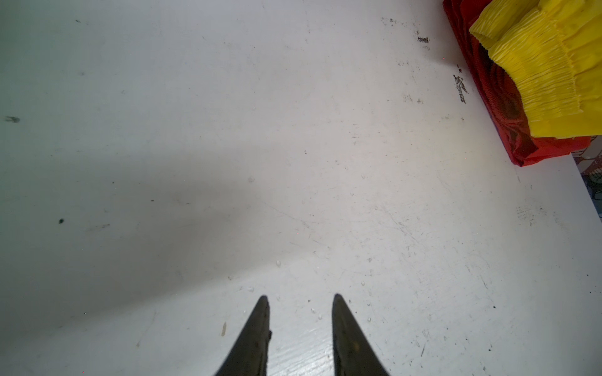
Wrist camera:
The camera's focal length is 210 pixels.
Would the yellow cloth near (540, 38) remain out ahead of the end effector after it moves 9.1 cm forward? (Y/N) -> Y
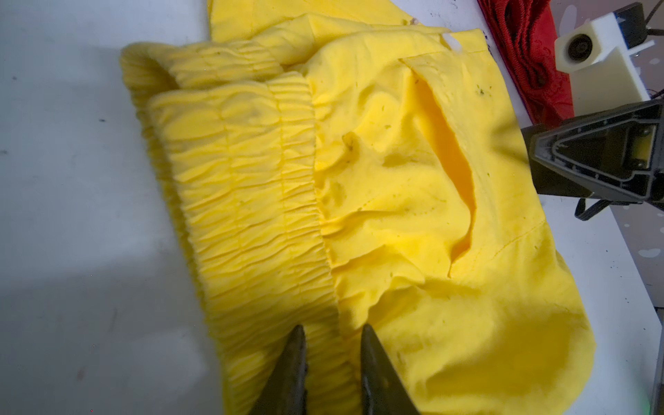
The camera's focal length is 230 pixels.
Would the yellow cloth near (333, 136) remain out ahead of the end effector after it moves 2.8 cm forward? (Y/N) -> Y
